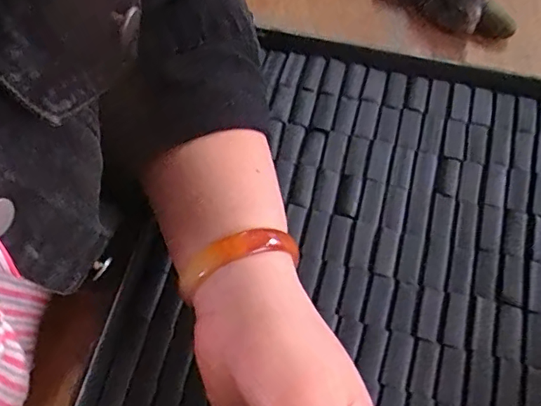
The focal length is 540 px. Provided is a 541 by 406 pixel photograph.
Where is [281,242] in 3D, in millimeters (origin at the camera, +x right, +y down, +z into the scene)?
(5, 19, 261)

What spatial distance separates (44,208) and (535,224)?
0.968 ft

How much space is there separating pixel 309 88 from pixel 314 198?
9.2cm

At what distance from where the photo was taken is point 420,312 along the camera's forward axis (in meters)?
0.322

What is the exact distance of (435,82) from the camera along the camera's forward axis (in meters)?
0.399

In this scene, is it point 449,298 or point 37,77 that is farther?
point 449,298

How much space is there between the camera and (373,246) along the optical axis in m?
0.341

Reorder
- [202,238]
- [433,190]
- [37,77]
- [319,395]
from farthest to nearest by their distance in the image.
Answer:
[433,190], [202,238], [319,395], [37,77]

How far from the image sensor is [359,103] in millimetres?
389

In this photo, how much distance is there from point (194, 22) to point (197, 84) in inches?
1.46

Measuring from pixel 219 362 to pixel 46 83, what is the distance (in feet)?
0.464

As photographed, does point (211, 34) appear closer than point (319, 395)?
No

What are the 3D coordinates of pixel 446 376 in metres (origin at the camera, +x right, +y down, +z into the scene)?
(0.098, 0.097, 0.307)

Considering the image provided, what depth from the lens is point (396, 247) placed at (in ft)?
1.115

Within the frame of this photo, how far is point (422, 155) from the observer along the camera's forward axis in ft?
1.218

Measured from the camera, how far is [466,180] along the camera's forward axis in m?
0.364

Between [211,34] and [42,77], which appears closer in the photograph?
[42,77]

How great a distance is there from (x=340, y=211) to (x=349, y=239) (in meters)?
0.019

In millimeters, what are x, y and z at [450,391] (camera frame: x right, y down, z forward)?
(98, 104, 301)

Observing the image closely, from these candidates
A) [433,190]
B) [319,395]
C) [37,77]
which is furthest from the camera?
[433,190]

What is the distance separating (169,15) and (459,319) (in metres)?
0.242

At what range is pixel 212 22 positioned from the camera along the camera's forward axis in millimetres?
306

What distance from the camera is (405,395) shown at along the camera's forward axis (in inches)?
11.83
